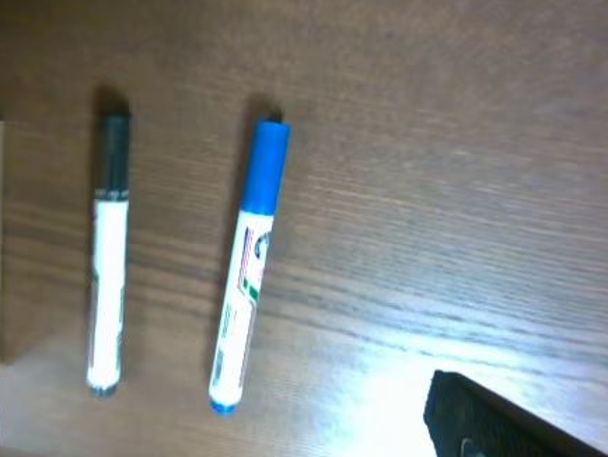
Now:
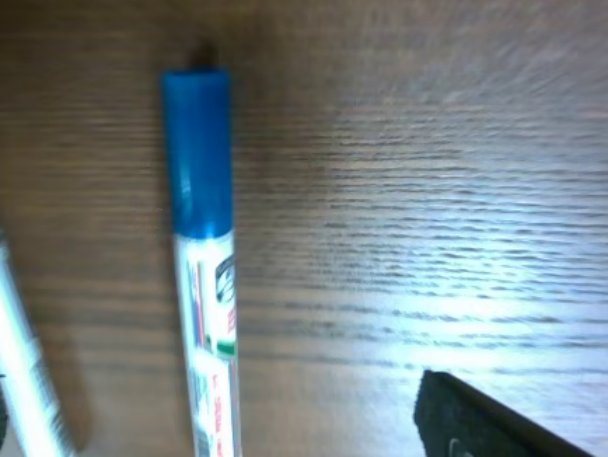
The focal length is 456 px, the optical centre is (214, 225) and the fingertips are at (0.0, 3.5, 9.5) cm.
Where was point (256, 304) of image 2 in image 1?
[274, 274]
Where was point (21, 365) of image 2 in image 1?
[115, 282]
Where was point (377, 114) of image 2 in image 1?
[366, 166]
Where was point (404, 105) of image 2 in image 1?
[381, 164]
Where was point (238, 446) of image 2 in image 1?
[242, 378]
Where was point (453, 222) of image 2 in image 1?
[404, 240]
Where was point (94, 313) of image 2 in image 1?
[168, 262]
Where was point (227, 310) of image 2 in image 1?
[260, 267]
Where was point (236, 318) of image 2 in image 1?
[262, 277]
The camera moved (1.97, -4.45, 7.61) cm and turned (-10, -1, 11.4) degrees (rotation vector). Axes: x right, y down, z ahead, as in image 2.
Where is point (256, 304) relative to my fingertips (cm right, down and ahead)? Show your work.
In image 1: (274, 274)
Lens distortion: small
Without the rotation = (274, 274) rotated by (10, 1, -11.4) degrees = (283, 181)
Disparity in y = 181 - 304 = -123 px
Pixels from centre = 181 - 225 = -44 px
Depth = (focal length · move down - pixels from centre · move ahead) / disparity = (456 · (-4.45) - (-44) · 7.61) / (-123) = (-2029.2 - (-334.84)) / (-123) = -1694.36 / (-123) = 13.8 cm
Right of the camera = (x - centre x) · depth / focal length = (256 - 214) · 13.8 / 456 = 1.3 cm
Down from the camera = (y - centre y) · depth / focal length = (304 - 225) · 13.8 / 456 = 2.4 cm
From the fingertips = (right, down, depth) - fingertips = (1.3, 2.4, 13.8) - (0.0, 3.5, 9.5) = (1.3, -1.1, 4.3) cm
Would the fingertips close on that exact spot? no
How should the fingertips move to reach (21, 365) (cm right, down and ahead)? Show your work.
In image 1: (115, 282)
Lens distortion: small
Without the rotation = (115, 282) rotated by (10, 1, -11.4) degrees = (129, 220)
Disparity in y = 220 - 365 = -145 px
Pixels from centre = 220 - 225 = -5 px
Depth = (focal length · move down - pixels from centre · move ahead) / disparity = (456 · (-4.45) - (-5) · 7.61) / (-145) = (-2029.2 - (-38.05)) / (-145) = -1991.15 / (-145) = 13.7 cm
Right of the camera = (x - centre x) · depth / focal length = (21 - 214) · 13.7 / 456 = -5.8 cm
Down from the camera = (y - centre y) · depth / focal length = (365 - 225) · 13.7 / 456 = 4.2 cm
From the fingertips = (right, down, depth) - fingertips = (-5.8, 4.2, 13.7) - (0.0, 3.5, 9.5) = (-5.8, 0.7, 4.2) cm
Would the fingertips close on that exact spot? no
